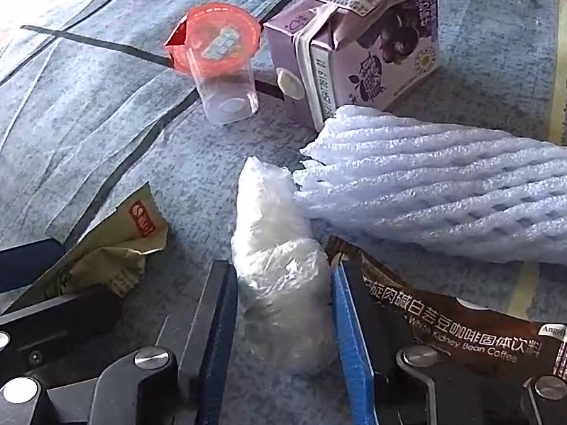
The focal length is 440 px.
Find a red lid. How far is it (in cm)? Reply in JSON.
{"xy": [221, 34], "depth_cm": 19.7}
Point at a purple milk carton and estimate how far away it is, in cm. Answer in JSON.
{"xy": [355, 40], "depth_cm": 15.2}
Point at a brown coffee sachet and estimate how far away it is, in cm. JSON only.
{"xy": [502, 345], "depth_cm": 10.7}
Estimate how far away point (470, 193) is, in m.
0.121
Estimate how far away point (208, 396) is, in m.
0.074
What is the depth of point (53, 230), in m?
0.177
